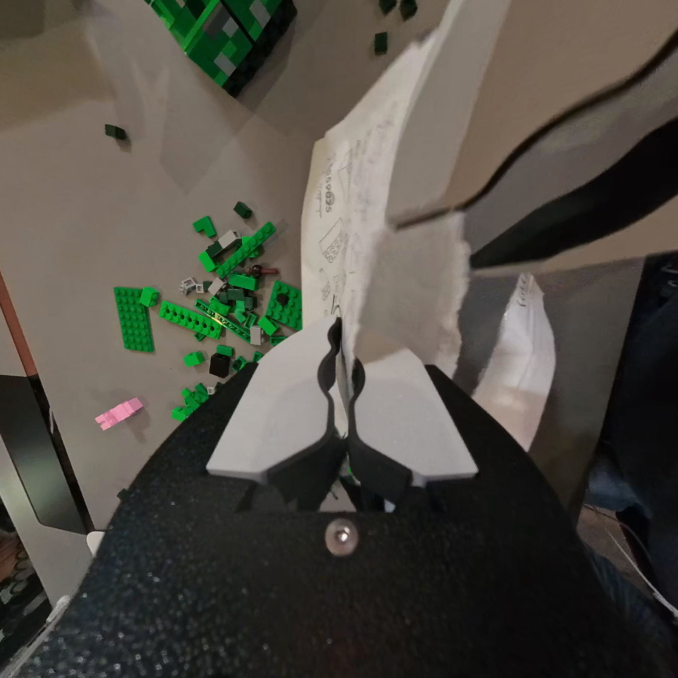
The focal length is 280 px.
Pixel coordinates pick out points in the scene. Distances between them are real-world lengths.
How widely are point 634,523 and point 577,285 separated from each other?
13.78 inches

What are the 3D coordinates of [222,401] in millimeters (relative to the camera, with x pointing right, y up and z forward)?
(-33, -18, 81)

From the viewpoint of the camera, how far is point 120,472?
36.4cm

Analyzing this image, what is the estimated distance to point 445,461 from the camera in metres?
0.066

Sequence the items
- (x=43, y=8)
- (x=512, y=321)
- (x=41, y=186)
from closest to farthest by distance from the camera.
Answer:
(x=512, y=321), (x=43, y=8), (x=41, y=186)

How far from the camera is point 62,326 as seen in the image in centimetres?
31.3

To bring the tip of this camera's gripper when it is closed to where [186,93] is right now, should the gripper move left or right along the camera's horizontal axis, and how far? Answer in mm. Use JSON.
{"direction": "left", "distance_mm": 116}

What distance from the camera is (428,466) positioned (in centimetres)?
6.5

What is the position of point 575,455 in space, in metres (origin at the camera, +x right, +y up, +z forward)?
(0.190, -0.093, 0.228)

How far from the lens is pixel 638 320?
0.843ft

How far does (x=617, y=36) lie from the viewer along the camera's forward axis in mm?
33

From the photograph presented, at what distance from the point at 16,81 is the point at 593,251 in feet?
1.403

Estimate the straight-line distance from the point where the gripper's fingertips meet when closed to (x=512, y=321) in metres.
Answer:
0.095

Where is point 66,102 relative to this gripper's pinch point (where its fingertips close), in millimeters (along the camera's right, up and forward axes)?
(-229, 189, 95)

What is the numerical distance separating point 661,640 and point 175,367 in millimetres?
410

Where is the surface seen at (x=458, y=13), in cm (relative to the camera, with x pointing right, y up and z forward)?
(1.6, 4.2, 3.7)

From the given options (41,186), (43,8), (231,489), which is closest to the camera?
(231,489)

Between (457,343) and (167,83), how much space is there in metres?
0.287

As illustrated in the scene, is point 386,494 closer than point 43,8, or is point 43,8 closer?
point 386,494

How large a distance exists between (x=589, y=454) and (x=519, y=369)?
158 millimetres

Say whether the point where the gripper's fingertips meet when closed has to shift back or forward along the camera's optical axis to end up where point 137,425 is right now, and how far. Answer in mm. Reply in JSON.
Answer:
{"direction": "forward", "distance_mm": 188}

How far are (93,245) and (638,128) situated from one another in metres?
0.425

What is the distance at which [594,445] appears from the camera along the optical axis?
22.3 centimetres

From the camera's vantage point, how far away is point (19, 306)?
319 millimetres

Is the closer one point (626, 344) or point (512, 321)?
point (512, 321)

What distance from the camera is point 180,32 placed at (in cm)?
16.2
